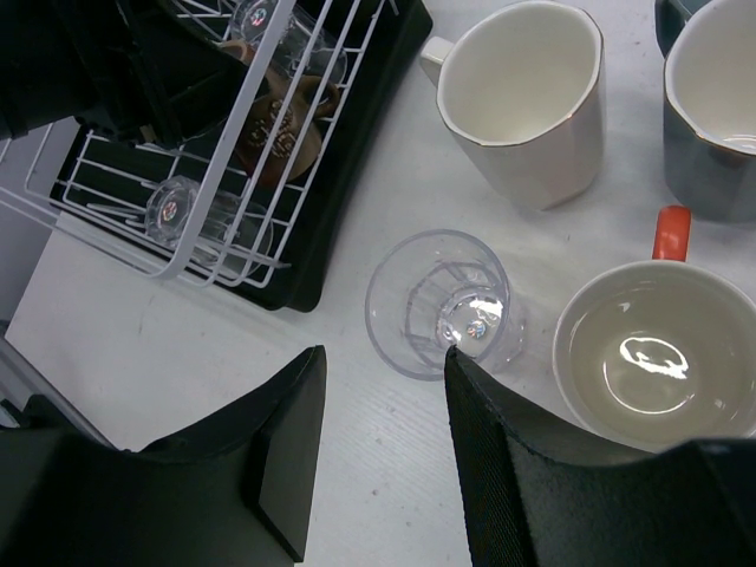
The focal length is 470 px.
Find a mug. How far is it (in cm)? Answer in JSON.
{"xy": [517, 83], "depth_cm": 26.6}
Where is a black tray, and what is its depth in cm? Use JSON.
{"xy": [295, 286], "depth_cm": 35.4}
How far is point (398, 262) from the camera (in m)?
0.272
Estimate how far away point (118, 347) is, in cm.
49.9
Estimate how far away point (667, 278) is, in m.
0.196
